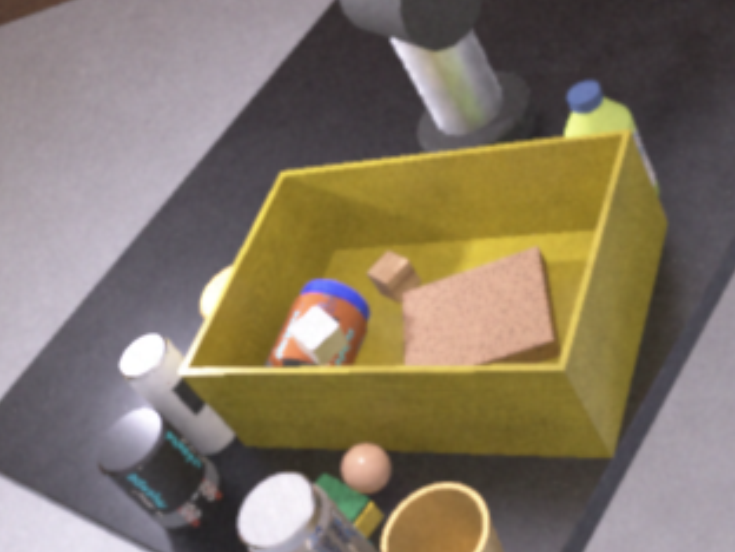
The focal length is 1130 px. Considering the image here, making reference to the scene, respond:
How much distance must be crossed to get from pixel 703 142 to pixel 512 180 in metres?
0.199

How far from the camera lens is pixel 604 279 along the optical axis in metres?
0.913

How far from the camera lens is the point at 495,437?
3.101ft

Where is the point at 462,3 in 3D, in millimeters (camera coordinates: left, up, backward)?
(-95, 270, -1132)

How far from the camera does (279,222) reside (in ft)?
3.846

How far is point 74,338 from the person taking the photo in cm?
137.9

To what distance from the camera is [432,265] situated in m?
1.165

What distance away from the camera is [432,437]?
0.981 m

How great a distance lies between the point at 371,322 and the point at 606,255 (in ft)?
1.003

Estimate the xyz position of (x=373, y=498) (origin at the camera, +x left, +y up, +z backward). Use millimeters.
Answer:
(-5, -197, -997)

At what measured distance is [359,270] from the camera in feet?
3.983

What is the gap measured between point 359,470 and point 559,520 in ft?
0.594

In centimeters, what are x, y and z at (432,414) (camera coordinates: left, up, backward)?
(-5.5, -11.6, -94.9)

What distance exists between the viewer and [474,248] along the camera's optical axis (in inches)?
45.36

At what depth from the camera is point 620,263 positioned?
0.947 m
